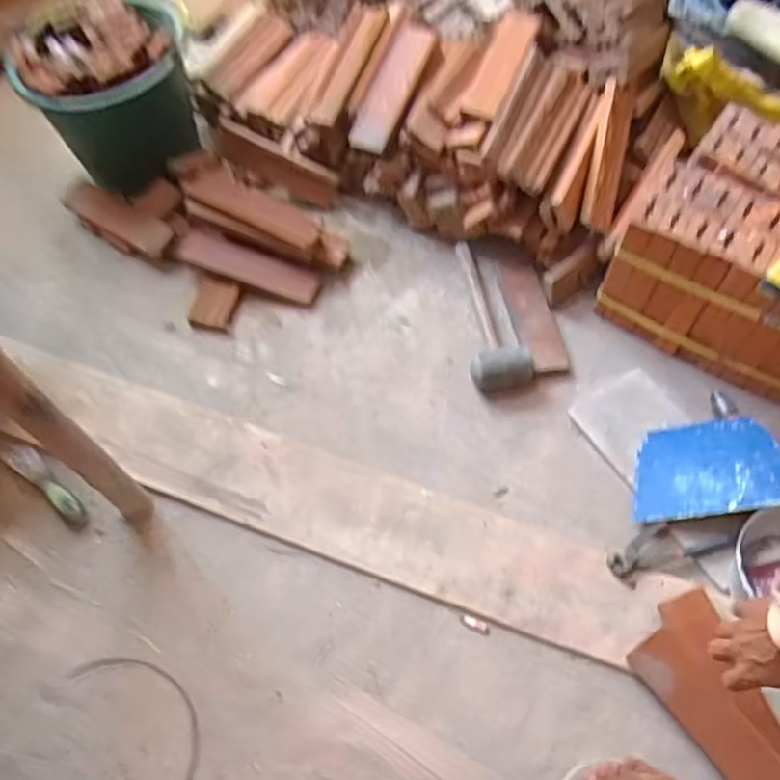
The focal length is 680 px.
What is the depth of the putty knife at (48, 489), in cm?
100.0
